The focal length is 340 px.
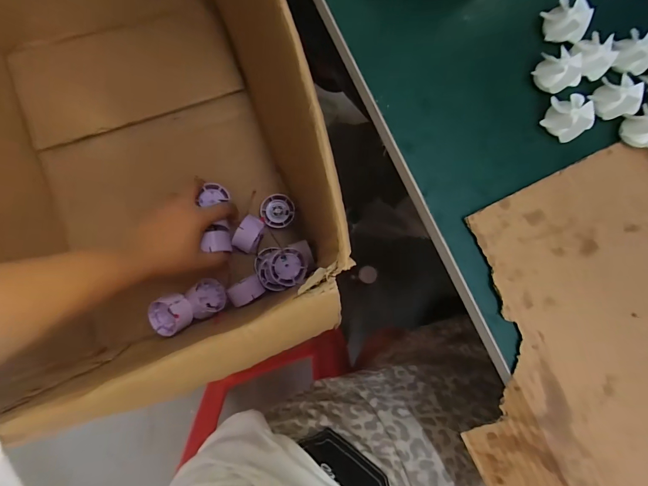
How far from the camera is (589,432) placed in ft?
0.813

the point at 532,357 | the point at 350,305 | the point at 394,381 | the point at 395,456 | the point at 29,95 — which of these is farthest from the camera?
the point at 350,305

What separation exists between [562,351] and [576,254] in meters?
0.072

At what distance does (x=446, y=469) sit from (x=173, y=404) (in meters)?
0.798

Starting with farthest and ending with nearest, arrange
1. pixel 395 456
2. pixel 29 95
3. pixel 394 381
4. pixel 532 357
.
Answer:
pixel 29 95 > pixel 394 381 > pixel 395 456 > pixel 532 357

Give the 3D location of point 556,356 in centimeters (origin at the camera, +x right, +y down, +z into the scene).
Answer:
(16.9, 8.2, 24.9)

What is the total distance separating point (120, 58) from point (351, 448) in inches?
23.31

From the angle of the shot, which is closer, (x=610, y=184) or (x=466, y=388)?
(x=610, y=184)

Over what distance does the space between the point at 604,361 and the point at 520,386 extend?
0.067 m

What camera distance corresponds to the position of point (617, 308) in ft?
0.836

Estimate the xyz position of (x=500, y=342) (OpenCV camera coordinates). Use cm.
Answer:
(12.9, 7.2, 25.1)

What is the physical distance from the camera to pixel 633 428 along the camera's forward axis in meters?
0.250

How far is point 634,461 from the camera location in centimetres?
25.0

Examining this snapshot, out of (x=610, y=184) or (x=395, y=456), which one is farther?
(x=395, y=456)

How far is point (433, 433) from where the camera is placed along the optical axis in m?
0.377

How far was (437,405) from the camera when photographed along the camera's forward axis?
15.61 inches

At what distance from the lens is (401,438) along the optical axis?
376mm

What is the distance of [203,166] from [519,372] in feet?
1.508

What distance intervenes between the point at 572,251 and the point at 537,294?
0.042 m

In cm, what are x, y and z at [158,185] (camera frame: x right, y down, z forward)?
(-23.3, -8.2, 49.1)

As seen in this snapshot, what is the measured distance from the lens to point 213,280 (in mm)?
472

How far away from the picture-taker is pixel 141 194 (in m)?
0.483

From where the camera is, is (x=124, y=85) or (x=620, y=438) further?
(x=124, y=85)
